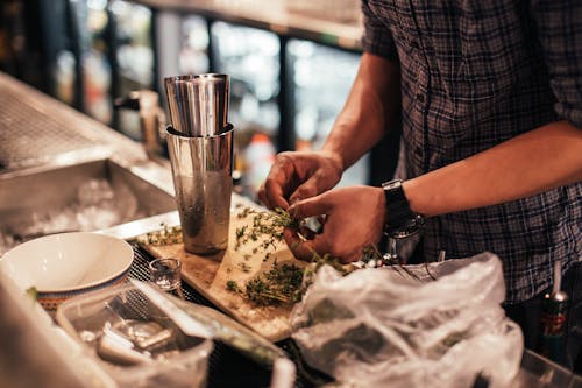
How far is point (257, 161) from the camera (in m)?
3.846
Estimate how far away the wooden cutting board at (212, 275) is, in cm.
126.9
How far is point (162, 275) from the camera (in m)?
1.188
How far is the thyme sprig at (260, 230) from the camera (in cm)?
136.6
